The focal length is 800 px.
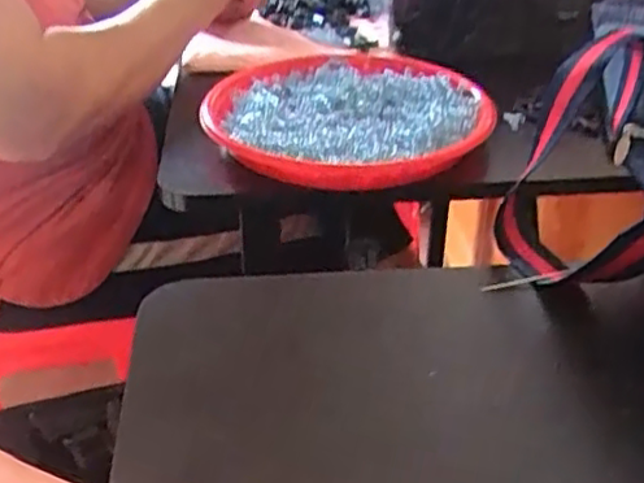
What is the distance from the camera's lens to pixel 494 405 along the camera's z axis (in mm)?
426

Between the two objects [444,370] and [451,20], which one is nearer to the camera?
[444,370]

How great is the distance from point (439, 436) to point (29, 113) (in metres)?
0.47

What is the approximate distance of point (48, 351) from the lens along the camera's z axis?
984 mm

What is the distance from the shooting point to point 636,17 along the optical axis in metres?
0.50

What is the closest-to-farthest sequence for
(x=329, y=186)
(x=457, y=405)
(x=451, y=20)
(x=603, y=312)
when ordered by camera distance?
(x=457, y=405)
(x=603, y=312)
(x=329, y=186)
(x=451, y=20)

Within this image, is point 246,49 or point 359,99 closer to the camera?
point 359,99

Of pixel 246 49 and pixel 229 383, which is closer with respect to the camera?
pixel 229 383

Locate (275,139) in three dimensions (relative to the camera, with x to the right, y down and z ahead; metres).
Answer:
(-0.037, -0.082, 0.641)

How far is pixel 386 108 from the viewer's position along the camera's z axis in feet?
2.26

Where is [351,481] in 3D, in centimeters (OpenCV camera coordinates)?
(1.5, 11.9, 40.1)

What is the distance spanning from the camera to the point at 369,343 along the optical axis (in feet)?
1.49

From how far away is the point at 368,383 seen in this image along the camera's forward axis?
1.430 ft

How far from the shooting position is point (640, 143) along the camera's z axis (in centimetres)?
46.7

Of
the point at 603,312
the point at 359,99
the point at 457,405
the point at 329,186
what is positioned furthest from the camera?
the point at 359,99

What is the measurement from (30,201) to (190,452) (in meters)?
0.48

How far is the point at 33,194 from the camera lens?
0.80 m

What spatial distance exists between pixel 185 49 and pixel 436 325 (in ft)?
1.64

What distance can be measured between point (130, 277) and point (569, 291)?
52.7 cm

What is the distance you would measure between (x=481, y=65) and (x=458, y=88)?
0.25m

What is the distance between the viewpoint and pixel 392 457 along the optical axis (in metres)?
0.41

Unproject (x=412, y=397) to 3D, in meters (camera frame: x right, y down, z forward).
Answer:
(0.048, 0.084, 0.429)

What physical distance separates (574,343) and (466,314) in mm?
62
